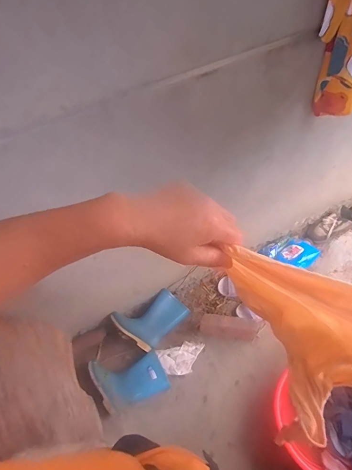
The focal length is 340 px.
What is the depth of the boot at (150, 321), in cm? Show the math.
Edge pixels: (125, 335), (170, 291)
True size: about 26.0 cm
Size in pixels = sqrt((170 - 125)^2 + (335 - 291)^2) = 63 px
Distance from the camera = focal length * true size / size in pixels = 340 * 26.0 / 63 = 140.3 cm
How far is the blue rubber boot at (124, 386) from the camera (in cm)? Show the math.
Edge pixels: (97, 389), (160, 363)
True size: about 26.0 cm
Size in pixels = sqrt((160 - 97)^2 + (389 - 363)^2) = 68 px
Distance from the camera = focal length * true size / size in pixels = 340 * 26.0 / 68 = 130.0 cm
